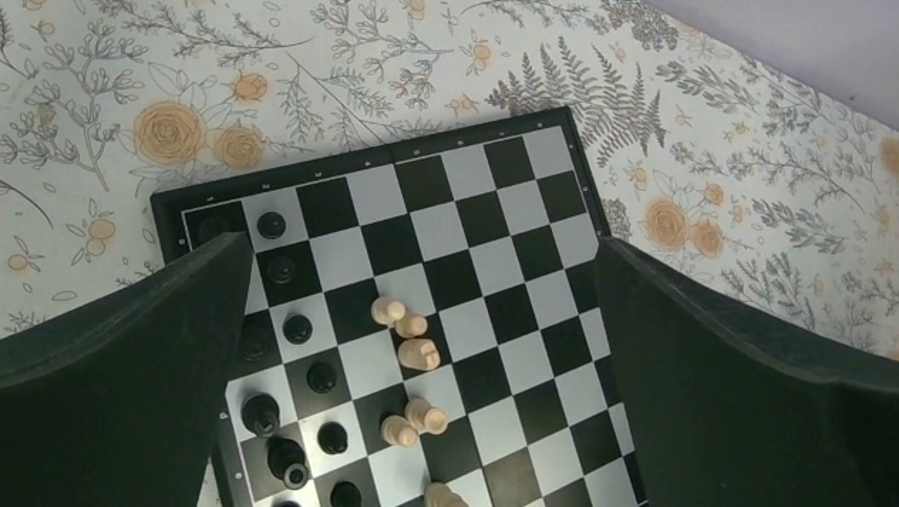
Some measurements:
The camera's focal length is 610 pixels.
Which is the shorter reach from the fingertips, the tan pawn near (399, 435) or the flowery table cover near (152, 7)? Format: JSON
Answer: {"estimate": "tan pawn"}
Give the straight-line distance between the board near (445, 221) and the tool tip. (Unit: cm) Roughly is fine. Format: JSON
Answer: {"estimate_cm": 24}
